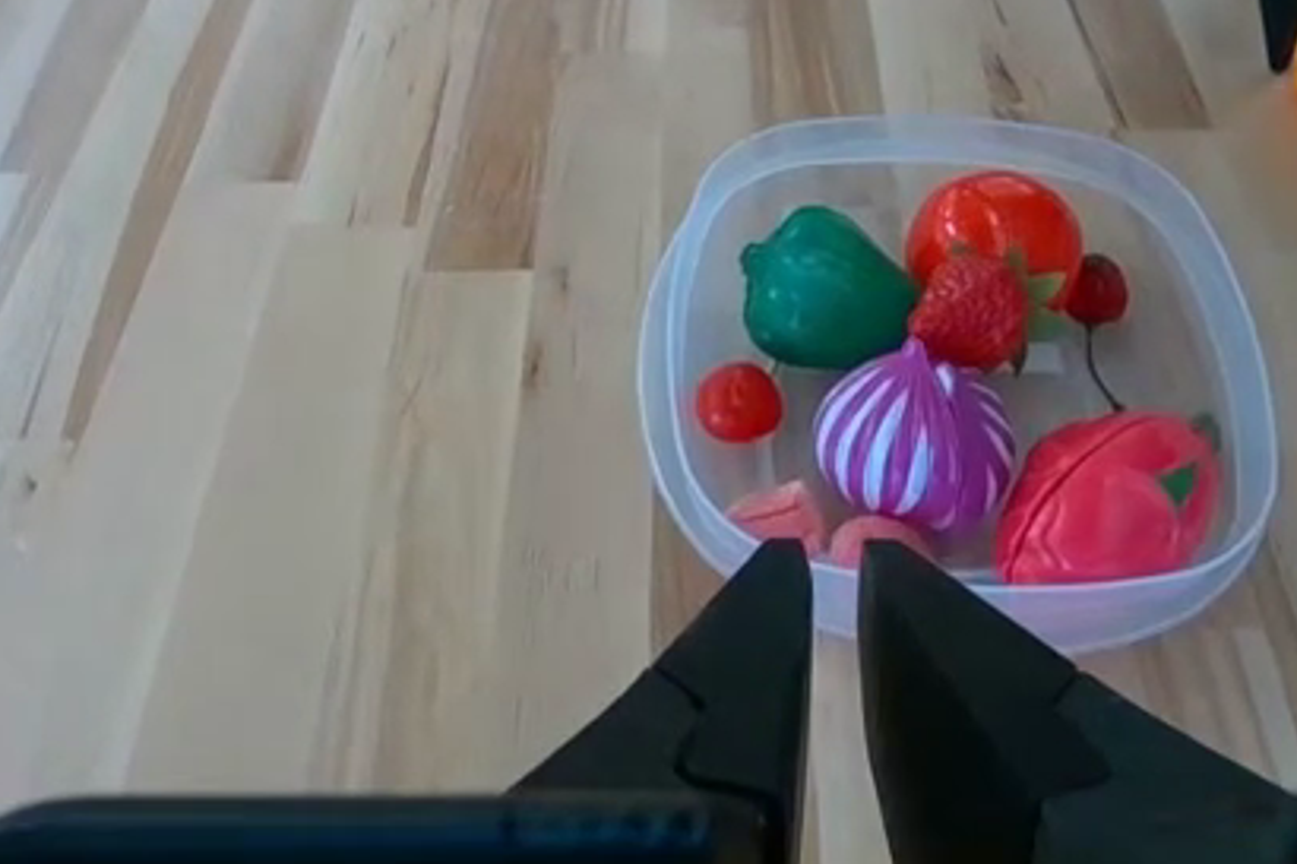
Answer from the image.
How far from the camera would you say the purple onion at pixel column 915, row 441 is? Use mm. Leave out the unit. 281
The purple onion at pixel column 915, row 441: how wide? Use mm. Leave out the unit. 55
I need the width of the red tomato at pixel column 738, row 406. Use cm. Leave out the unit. 2.6
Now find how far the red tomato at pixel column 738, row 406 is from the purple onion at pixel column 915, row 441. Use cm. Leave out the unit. 6.2
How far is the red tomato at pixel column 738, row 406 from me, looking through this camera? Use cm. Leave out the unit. 31.7
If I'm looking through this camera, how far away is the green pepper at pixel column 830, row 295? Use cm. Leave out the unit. 30.9
